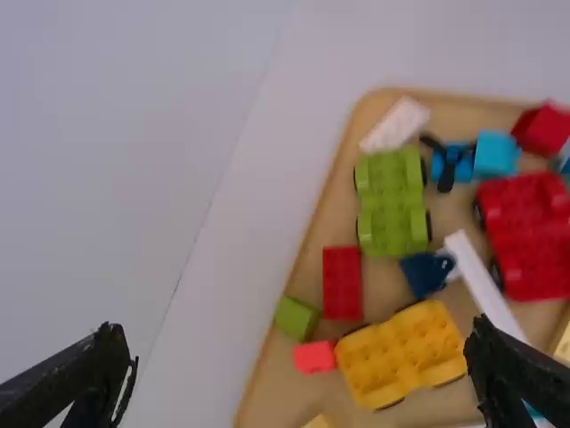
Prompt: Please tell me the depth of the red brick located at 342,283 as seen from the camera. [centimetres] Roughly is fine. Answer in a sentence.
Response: The red brick located at 342,283 is at a depth of 26 centimetres.

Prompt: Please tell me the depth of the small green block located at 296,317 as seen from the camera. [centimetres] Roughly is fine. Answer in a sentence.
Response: The small green block located at 296,317 is at a depth of 26 centimetres.

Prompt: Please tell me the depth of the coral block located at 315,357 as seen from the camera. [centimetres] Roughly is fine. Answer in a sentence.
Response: The coral block located at 315,357 is at a depth of 24 centimetres.

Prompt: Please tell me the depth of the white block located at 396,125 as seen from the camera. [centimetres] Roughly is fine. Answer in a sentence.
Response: The white block located at 396,125 is at a depth of 26 centimetres.

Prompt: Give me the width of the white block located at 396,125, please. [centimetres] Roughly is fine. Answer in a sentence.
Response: The width of the white block located at 396,125 is 3 centimetres.

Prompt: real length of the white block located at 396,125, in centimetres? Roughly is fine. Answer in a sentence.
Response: The overall length of the white block located at 396,125 works out to 5 centimetres.

